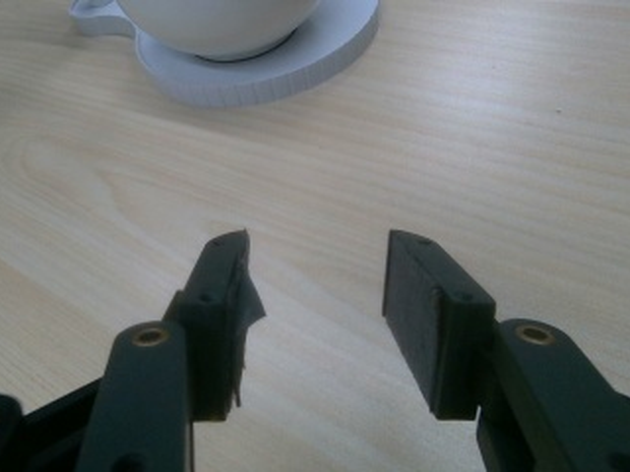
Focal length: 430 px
I need to know if pixel 36,278 is closer than 40 cm to the camera. (Y/N)
Y

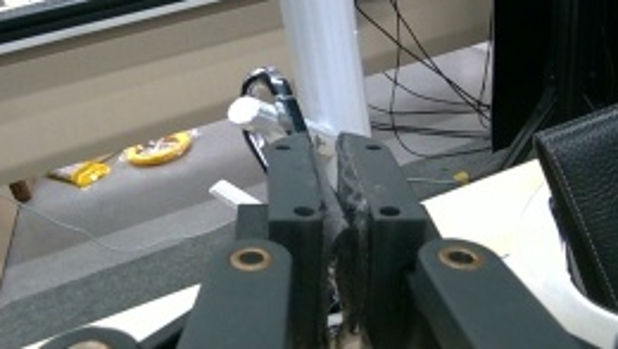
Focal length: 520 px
I need to know if pixel 362,264 is closer than 5 cm to the camera. (Y/N)
N

